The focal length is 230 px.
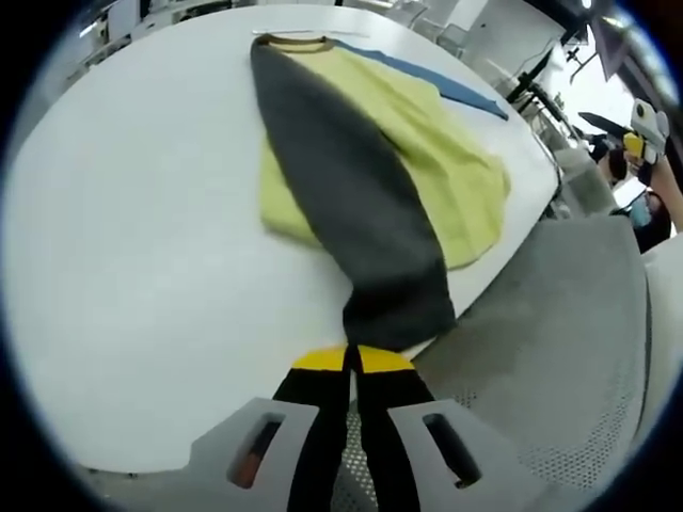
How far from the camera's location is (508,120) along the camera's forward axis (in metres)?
0.404

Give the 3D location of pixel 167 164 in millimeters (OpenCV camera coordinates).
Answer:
(-156, -74, 135)

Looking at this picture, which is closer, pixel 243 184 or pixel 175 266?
pixel 175 266

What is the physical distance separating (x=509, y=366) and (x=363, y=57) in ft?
1.595

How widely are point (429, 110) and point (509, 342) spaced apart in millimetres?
282

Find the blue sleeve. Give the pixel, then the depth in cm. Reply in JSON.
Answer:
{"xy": [448, 83], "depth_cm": 35.1}

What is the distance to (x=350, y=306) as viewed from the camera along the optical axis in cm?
13.3

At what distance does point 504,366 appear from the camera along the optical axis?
0.157 meters

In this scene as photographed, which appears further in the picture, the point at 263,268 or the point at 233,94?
the point at 233,94

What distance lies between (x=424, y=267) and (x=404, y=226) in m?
0.032

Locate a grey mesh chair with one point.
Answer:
[554, 342]

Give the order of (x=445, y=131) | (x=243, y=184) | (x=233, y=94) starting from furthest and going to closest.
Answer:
(x=445, y=131), (x=233, y=94), (x=243, y=184)

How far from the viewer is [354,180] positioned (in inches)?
6.30

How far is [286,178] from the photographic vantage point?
0.153 m

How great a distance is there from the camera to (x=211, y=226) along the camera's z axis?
13.2 cm

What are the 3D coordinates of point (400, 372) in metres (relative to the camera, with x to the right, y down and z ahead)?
(0.020, 0.048, 0.079)

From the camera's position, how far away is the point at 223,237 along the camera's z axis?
132mm

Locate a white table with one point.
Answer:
(117, 235)

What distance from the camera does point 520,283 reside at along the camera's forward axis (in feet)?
0.691

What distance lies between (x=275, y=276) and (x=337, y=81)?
243 mm
